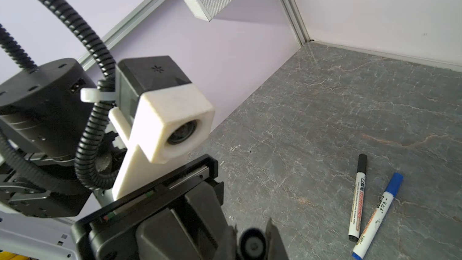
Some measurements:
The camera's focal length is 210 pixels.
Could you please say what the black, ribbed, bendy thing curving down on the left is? It is a flexible corrugated tube of the kind used to protect cables.
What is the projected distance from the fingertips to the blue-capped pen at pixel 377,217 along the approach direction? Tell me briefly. About 14.5 cm.
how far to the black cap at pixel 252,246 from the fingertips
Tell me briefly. I estimate 1.8 cm.
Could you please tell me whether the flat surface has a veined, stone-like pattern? Yes, it does.
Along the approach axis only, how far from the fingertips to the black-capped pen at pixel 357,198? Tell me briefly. 18.0 cm forward.
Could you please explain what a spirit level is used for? A spirit level is used to check whether a surface is perfectly horizontal or vertical.
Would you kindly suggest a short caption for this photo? Robot gripper beside two markers
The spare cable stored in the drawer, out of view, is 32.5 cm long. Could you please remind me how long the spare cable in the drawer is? The spare cable is 32.5 cm long.
